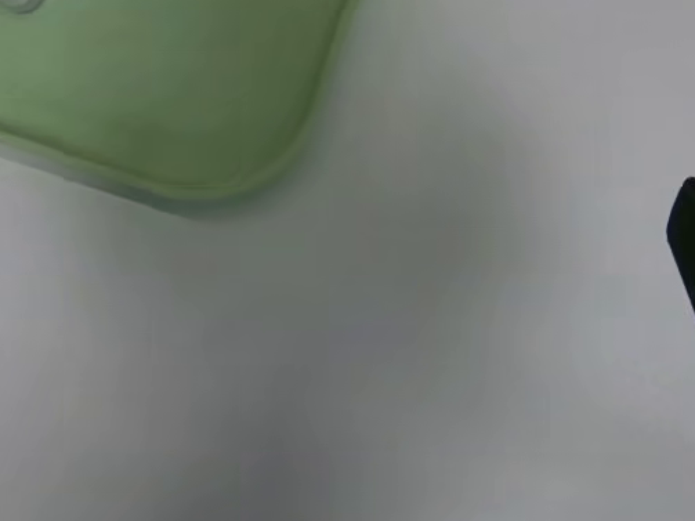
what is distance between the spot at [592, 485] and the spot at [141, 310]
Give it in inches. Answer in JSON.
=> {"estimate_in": 5.2}
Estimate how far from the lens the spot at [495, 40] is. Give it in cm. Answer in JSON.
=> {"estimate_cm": 26.0}
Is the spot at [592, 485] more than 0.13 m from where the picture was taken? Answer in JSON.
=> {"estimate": true}
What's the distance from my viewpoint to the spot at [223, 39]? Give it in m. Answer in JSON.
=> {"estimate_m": 0.263}
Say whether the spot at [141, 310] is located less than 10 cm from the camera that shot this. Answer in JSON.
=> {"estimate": false}
